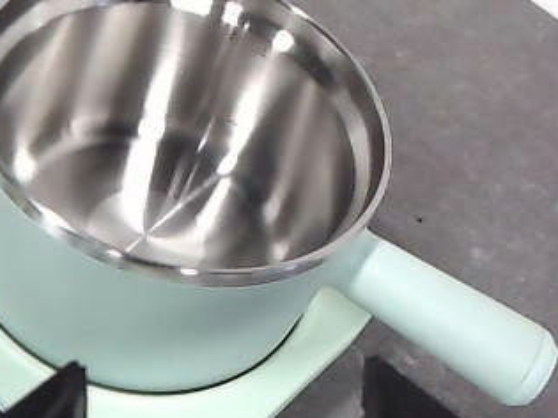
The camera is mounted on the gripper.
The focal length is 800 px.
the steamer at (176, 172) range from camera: 0.36 m.
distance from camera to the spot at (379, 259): 0.30 m.
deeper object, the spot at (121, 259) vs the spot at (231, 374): The spot at (231, 374).
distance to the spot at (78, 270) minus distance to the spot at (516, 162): -0.31 m.
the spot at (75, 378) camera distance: 0.11 m.
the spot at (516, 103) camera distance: 0.60 m.
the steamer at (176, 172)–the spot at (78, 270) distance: 0.12 m.
